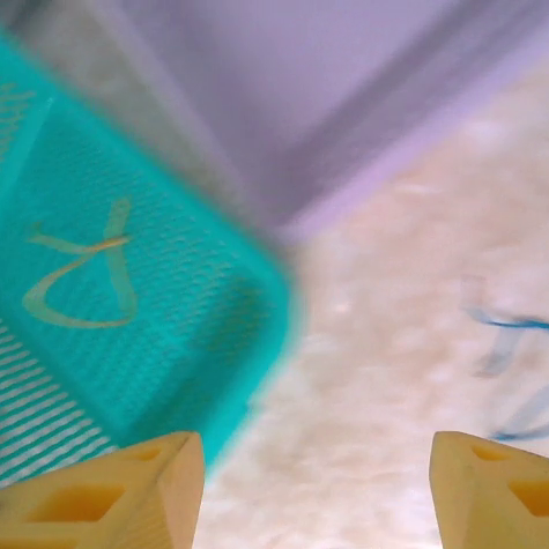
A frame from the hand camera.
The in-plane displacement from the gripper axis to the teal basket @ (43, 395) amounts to 0.22 m left and 0.17 m down.
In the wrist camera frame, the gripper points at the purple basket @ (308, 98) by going up.
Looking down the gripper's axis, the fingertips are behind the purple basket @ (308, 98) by 0.26 m.
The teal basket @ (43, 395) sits 0.35 m from the gripper's fingertips.
